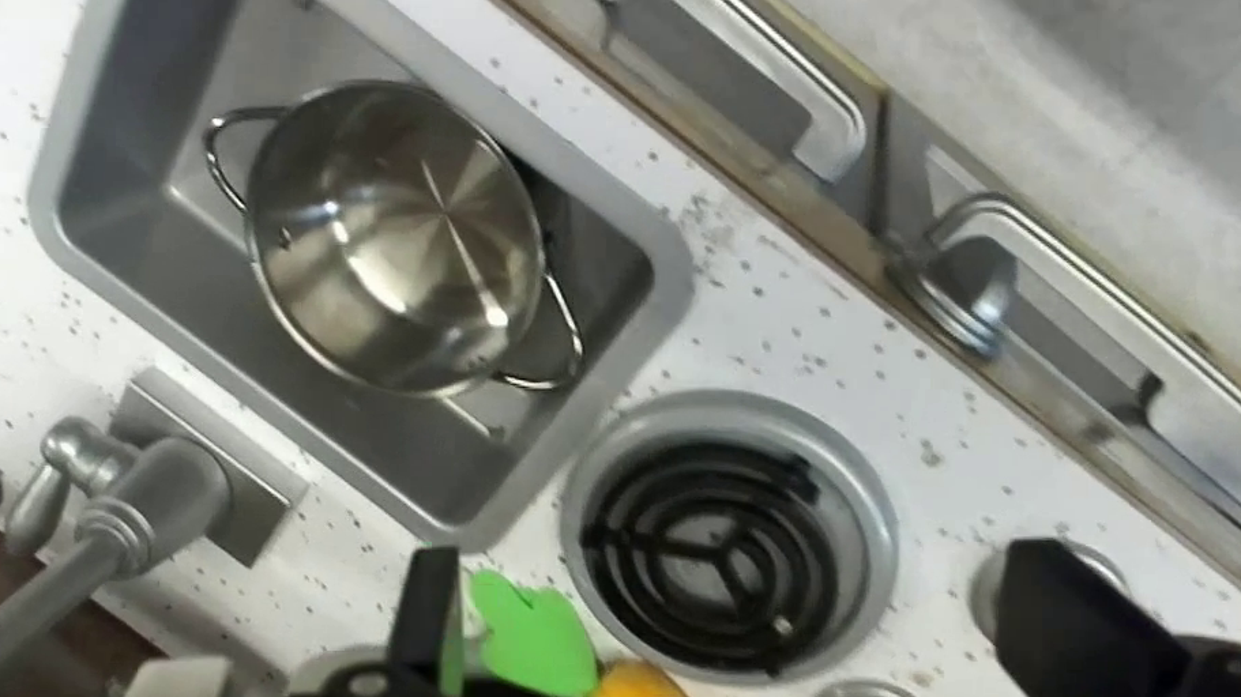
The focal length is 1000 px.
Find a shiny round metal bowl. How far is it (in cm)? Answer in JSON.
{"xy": [395, 238], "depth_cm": 41.3}
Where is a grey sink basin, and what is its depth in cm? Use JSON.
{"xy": [196, 45], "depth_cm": 42.7}
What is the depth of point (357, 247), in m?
0.419
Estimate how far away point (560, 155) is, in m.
0.352
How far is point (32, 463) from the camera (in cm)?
51.8
